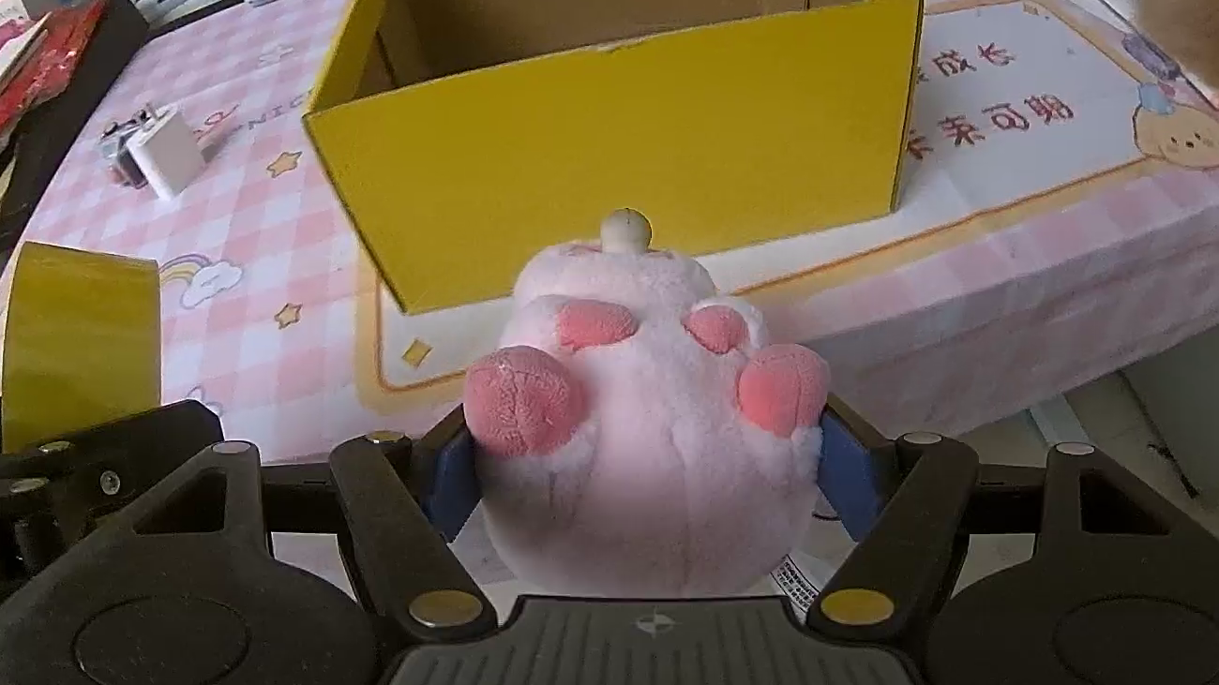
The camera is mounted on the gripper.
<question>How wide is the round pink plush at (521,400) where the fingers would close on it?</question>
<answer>20 mm</answer>
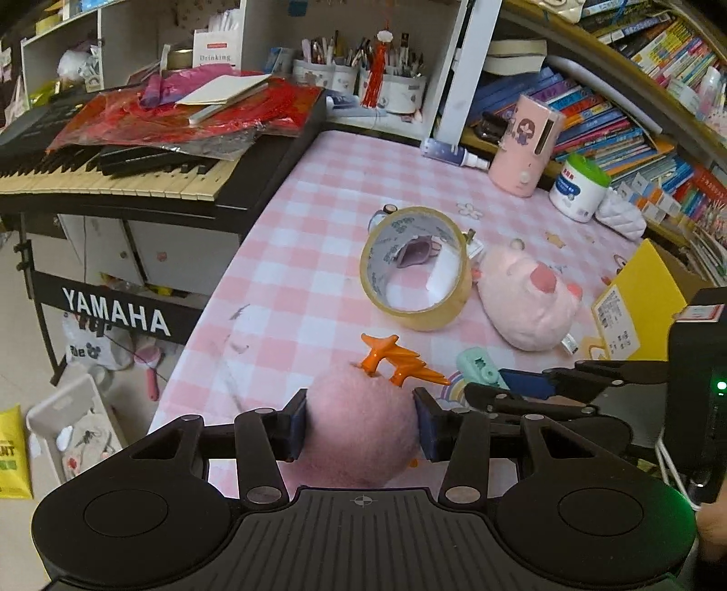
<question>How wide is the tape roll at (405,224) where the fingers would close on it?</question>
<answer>90 mm</answer>
